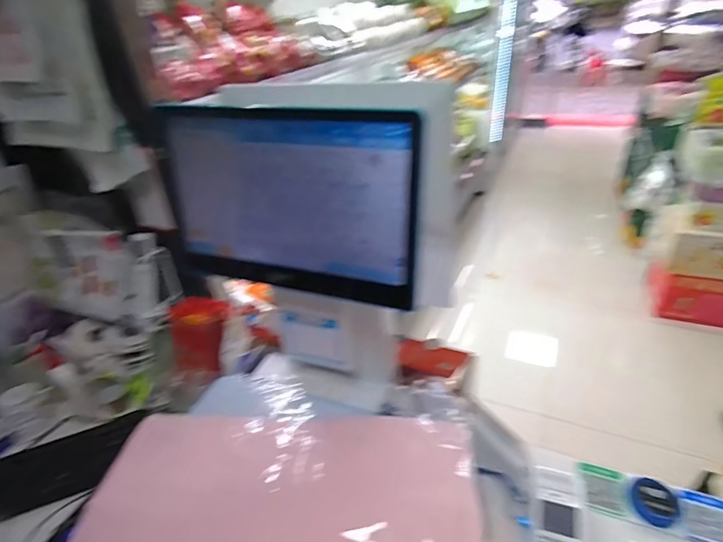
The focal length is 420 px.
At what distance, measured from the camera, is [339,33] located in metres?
1.47

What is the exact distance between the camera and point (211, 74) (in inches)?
41.60

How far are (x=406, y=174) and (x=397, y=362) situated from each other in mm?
410

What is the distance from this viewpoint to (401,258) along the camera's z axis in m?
0.45

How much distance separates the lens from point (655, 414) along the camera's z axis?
6.727ft

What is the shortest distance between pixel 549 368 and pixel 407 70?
1765 mm

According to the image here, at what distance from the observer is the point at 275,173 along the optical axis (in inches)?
19.13

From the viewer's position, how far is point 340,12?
1656 millimetres

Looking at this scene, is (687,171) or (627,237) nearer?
(687,171)

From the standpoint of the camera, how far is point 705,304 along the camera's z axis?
1889 mm

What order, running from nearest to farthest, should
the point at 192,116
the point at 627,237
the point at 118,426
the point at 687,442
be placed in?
1. the point at 192,116
2. the point at 118,426
3. the point at 687,442
4. the point at 627,237

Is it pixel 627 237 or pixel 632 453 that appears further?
pixel 627 237

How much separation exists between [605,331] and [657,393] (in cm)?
37.2

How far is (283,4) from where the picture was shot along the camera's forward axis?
1.40m

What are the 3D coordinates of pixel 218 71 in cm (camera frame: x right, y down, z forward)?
(-35.0, -49.3, 105.6)

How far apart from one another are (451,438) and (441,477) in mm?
55

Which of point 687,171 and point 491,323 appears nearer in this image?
point 687,171

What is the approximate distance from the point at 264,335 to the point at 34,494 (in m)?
0.44

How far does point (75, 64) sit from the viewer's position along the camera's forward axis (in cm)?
66.4

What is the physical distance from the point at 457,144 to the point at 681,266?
1327 millimetres

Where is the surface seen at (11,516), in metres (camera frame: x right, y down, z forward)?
(-0.556, 0.390, 0.692)

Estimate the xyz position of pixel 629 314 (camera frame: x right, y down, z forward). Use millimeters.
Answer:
(1399, 225, 2152)

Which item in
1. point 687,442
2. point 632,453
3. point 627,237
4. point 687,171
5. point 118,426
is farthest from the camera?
point 627,237
